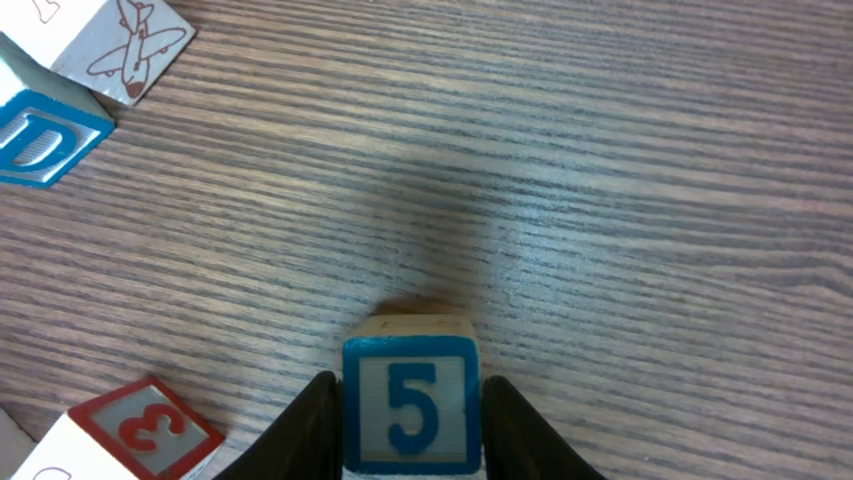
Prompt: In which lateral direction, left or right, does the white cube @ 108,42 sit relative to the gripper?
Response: left

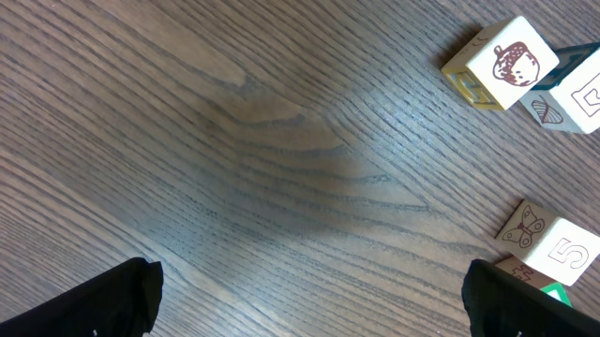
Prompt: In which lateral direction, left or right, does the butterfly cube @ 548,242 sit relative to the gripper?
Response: right

